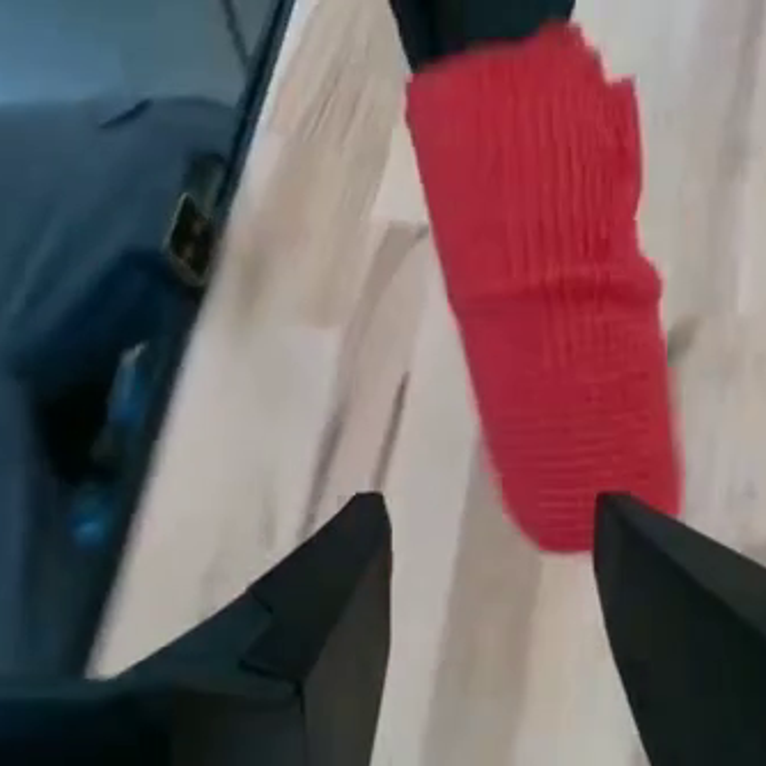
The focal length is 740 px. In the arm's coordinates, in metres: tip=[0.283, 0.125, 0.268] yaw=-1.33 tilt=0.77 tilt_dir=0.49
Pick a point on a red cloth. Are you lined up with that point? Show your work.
Red cloth: pixel (524, 122)
Going straight down, the gripper lands at: (576, 648)
Error right in the image ≈ 0.007 m, after correcting for the viewing angle (in raw pixels, the point is left of the landing spot)
Error up in the image ≈ 0.082 m
Image right, in the arm's axes = (cos(yaw), sin(yaw)) = (cos(-1.33), sin(-1.33)) = (0.238, -0.971)
Image up, in the arm's axes = (-sin(yaw), cos(yaw)) = (0.971, 0.238)
Move = error right × image right + error up × image up = 0.007 × (0.238, -0.971) + 0.082 × (0.971, 0.238) = (0.081, 0.013) m
Target = tip + move = (0.283, 0.125) + (0.081, 0.013) = (0.364, 0.138) m
Length of the move = √(0.081² + 0.013²) = 0.082 m
Lined up (within 0.02 m)? 0.082 ≥ 0.02, so no
